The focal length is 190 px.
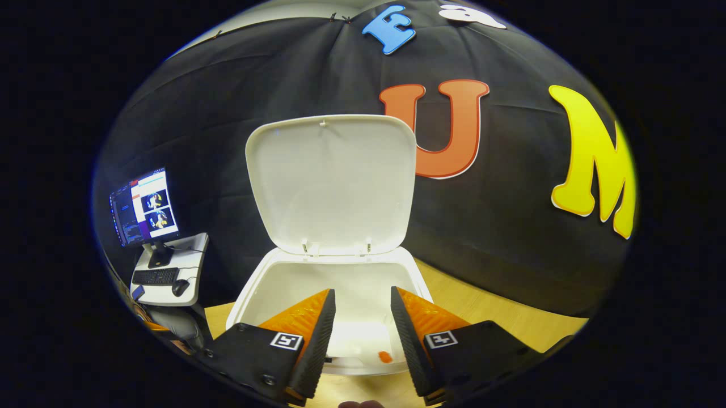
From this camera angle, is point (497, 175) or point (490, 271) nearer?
point (497, 175)

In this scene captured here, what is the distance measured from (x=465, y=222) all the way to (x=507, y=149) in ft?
0.705

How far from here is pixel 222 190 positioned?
66.5 centimetres

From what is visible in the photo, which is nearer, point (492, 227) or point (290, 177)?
point (290, 177)

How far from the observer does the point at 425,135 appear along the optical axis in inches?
15.85

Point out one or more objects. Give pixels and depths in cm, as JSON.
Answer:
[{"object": "raised lid", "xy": [335, 181], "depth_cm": 20.5}]

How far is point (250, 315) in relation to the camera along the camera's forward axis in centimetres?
15.4

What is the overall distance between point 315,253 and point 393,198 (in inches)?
5.60

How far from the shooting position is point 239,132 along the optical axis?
51.1 centimetres

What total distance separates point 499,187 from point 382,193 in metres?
0.268

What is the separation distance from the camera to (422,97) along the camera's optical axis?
364mm

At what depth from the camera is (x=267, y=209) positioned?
220mm

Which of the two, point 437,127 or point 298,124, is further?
point 437,127

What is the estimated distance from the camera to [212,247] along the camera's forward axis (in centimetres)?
69.5

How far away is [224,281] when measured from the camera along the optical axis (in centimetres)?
74.9

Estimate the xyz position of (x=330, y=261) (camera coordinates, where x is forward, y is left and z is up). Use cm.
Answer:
(24.2, 4.7, -8.2)

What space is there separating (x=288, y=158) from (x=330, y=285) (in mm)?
223

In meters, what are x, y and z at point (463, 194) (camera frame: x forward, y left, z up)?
(0.361, -0.222, 0.039)
